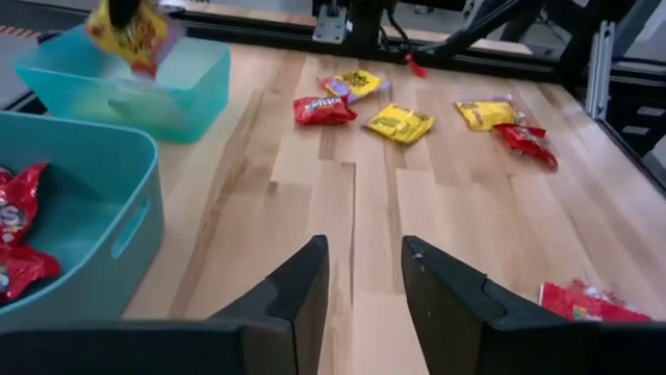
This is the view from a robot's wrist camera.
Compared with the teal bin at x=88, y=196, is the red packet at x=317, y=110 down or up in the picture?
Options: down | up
up
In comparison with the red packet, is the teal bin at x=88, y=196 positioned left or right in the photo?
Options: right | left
left
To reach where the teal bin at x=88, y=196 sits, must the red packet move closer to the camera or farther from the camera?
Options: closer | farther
closer
